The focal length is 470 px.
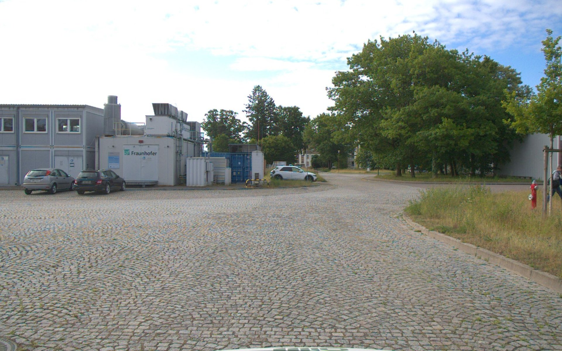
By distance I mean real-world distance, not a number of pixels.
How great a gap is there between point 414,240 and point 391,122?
43061 millimetres

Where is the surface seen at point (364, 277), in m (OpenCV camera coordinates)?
(1.16, 1.46, 6.90)

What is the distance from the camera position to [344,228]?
13.1m

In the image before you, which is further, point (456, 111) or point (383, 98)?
point (383, 98)

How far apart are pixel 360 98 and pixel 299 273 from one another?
49.3 meters

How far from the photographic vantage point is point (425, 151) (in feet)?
187

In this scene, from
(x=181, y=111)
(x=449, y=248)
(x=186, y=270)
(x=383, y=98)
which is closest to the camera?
(x=186, y=270)

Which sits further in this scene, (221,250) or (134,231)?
(134,231)

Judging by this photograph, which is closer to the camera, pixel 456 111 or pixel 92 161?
pixel 92 161

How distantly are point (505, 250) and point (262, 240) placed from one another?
4.81m

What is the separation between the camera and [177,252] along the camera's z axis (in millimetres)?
8616

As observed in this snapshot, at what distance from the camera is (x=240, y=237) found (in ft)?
34.9

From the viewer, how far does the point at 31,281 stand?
20.8 feet

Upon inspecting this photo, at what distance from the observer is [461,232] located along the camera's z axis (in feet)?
37.1

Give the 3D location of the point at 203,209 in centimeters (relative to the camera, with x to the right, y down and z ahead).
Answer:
(-295, 126, 1700)

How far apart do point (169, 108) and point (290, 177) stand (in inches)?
549

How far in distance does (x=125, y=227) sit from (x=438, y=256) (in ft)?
24.6

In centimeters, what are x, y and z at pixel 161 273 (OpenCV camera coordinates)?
(-184, 142, 700)

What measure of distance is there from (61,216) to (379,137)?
147 feet

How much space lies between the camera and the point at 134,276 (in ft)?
22.4

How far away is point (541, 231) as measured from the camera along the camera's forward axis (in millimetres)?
10320

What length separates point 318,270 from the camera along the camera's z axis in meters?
7.29

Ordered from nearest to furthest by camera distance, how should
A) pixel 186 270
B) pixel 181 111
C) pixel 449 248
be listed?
1. pixel 186 270
2. pixel 449 248
3. pixel 181 111
